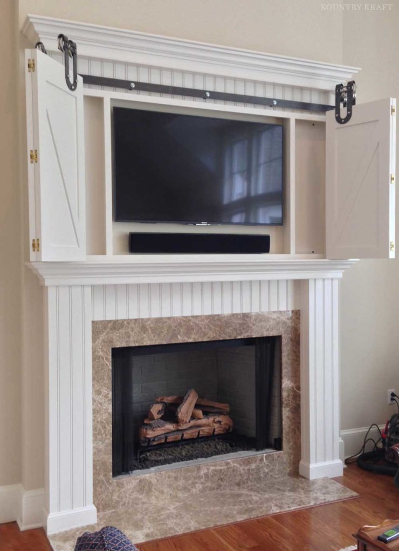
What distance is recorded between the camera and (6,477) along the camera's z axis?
288 centimetres

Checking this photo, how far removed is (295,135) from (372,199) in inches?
23.1

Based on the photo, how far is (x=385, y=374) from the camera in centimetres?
388

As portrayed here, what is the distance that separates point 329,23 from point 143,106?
1.28 m

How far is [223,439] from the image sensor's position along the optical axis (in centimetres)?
342

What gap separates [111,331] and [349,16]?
254 centimetres

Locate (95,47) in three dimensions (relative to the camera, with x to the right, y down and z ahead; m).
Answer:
(-0.50, -1.10, 2.75)

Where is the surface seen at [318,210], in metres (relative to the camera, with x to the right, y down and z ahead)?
(0.71, -0.39, 3.39)

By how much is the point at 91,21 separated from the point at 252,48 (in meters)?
0.90

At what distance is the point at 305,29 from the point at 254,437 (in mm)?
2409

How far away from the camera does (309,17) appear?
3.29 meters

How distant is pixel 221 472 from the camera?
3174 millimetres

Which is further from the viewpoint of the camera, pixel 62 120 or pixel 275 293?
pixel 275 293

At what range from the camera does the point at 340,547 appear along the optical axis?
2.57 m

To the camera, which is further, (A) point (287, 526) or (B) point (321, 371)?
(B) point (321, 371)

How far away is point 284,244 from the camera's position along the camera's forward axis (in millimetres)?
3309

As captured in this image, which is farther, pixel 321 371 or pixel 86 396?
pixel 321 371

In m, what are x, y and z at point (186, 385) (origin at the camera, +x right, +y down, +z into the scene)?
(-0.08, 0.67, 3.46)

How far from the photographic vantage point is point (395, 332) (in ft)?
12.8

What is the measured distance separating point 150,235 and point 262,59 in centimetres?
114

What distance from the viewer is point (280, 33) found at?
3223 mm
